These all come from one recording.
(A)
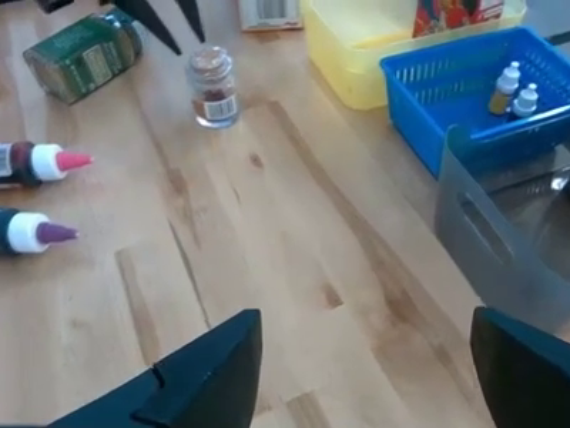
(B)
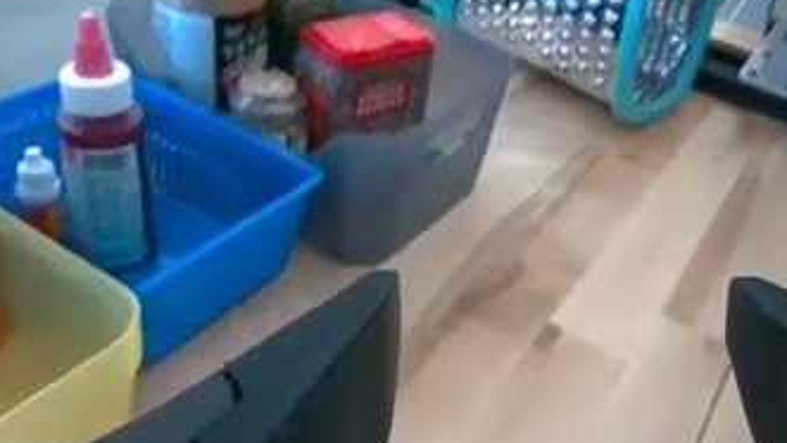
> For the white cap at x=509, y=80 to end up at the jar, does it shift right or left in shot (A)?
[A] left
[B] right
A
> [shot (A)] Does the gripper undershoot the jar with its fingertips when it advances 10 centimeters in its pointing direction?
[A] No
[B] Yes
B
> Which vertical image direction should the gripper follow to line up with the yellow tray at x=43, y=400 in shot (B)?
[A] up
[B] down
B
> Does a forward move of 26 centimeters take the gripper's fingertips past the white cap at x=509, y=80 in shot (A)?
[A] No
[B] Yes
A
